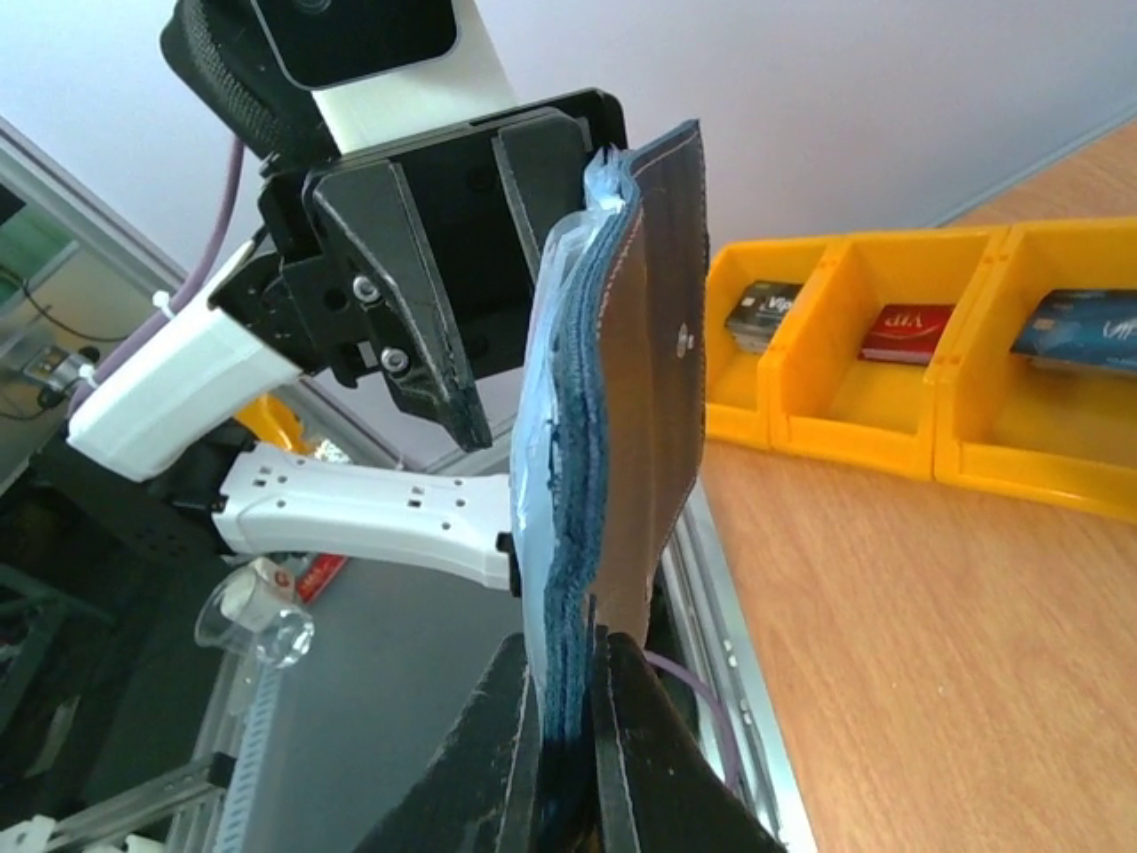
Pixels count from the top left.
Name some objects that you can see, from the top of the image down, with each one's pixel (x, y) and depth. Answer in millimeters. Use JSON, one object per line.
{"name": "black card pack", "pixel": [755, 318], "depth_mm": 611}
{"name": "blue card pack", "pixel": [1070, 329], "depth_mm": 445}
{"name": "red card pack", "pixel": [903, 333], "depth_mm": 537}
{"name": "yellow plastic bin", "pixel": [736, 381], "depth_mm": 628}
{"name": "yellow plastic bin", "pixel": [825, 402], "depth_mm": 544}
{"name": "yellow plastic bin", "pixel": [1011, 425], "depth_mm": 455}
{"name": "clear plastic cup", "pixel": [256, 610], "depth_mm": 754}

